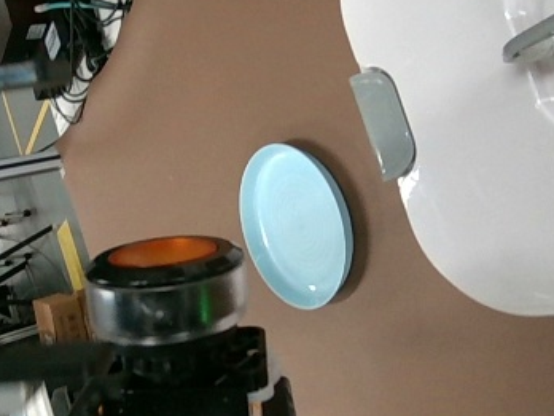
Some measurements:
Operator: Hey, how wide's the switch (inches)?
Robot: about 1.3 inches
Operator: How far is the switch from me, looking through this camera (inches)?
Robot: about 4.9 inches
